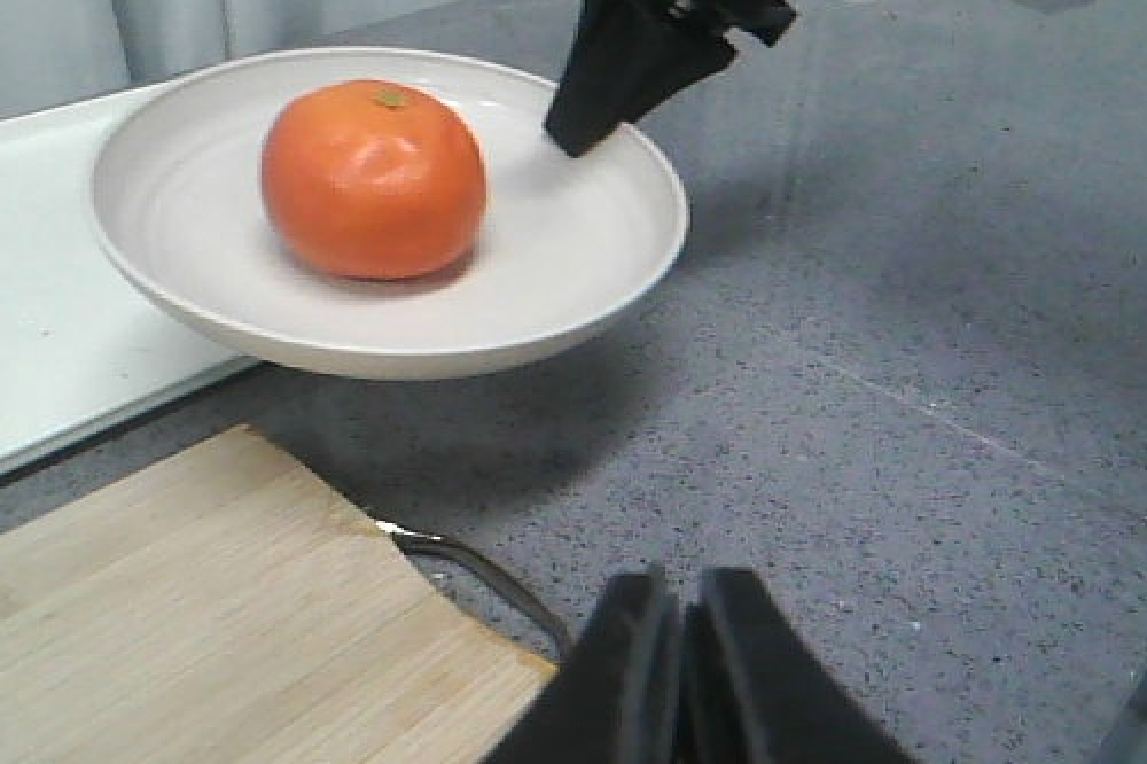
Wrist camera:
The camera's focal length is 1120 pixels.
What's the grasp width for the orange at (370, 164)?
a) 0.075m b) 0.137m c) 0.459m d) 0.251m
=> a) 0.075m
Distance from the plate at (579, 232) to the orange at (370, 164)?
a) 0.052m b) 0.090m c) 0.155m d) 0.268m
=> b) 0.090m
